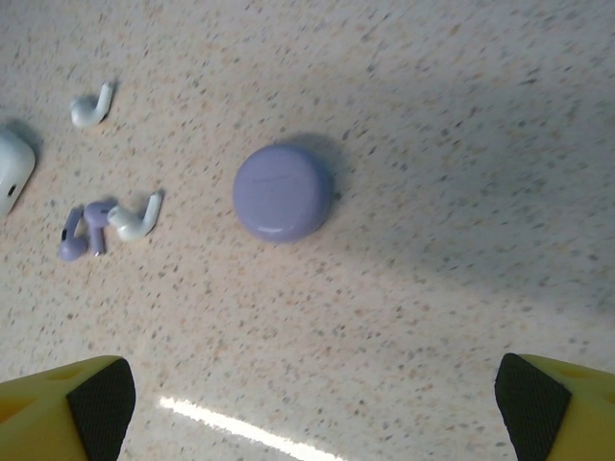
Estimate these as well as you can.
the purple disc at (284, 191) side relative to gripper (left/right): Left.
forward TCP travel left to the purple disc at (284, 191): 0.099 metres.
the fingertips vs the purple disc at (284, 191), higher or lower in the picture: Lower.
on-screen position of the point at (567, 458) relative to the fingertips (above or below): Below.
